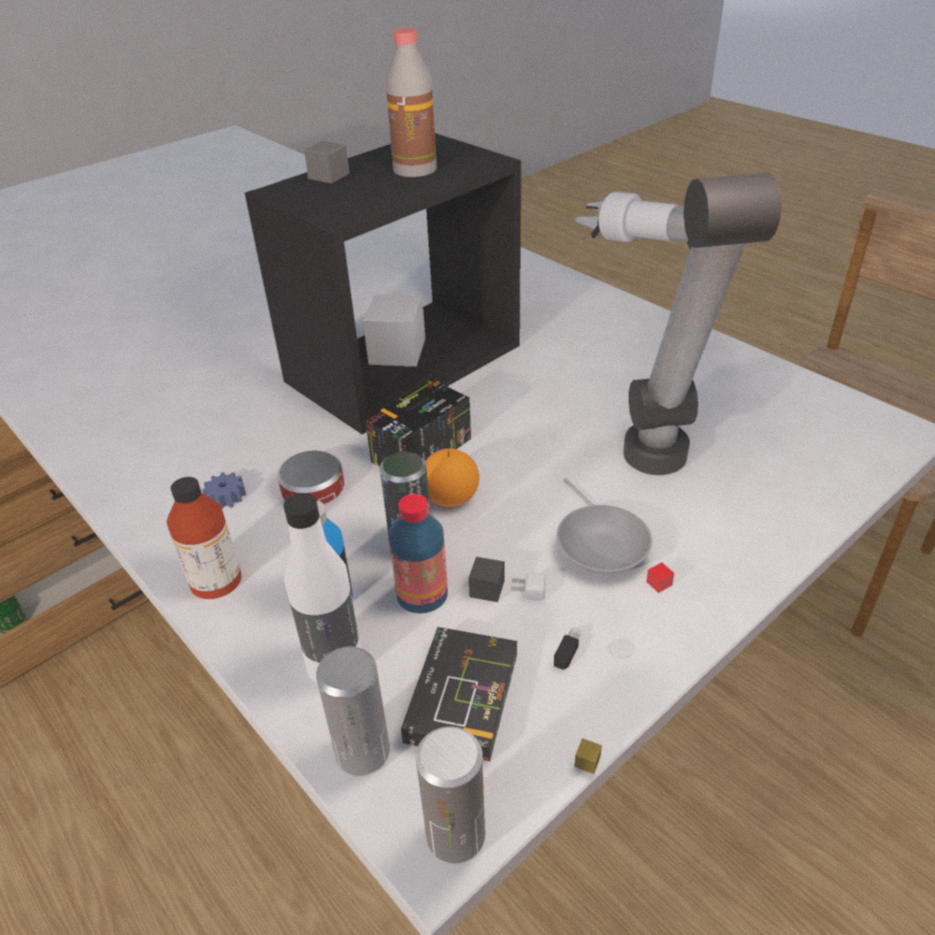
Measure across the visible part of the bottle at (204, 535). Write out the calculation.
Physical size ≈ 5.8 cm
Opposite edges: (174, 546), (227, 528)
Size in pixels = √((227 − 174)² + (546 − 528)²) = 56 px
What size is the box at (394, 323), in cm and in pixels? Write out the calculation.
Physical size ≈ 11.2 cm
Opposite edges: (394, 294), (394, 365)
Size in pixels = 365 − 294 = 71 px
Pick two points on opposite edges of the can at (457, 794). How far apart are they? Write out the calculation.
Physical size ≈ 5.0 cm
Opposite edges: (421, 797), (483, 793)
Size in pixels = √((483 − 421)² + (797 − 793)²) = 62 px
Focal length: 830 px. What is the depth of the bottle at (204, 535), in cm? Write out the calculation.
Distance from the camera = focal length × physical size / size in pixels = 830 × 5.8 / 56 = 86.0 cm
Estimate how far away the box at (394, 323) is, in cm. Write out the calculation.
Distance from the camera = focal length × physical size / size in pixels = 830 × 11.2 / 71 = 130.9 cm
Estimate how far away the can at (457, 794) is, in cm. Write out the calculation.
Distance from the camera = focal length × physical size / size in pixels = 830 × 5.0 / 62 = 66.9 cm
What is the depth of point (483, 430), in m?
1.203
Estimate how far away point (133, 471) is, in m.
1.157
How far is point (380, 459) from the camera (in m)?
1.133
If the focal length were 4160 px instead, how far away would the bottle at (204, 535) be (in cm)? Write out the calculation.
Distance from the camera = focal length × physical size / size in pixels = 4160 × 5.8 / 56 = 430.9 cm
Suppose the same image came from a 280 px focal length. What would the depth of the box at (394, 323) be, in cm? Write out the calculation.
Distance from the camera = focal length × physical size / size in pixels = 280 × 11.2 / 71 = 44.2 cm
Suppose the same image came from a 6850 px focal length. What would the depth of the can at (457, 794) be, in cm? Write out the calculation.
Distance from the camera = focal length × physical size / size in pixels = 6850 × 5.0 / 62 = 552.4 cm
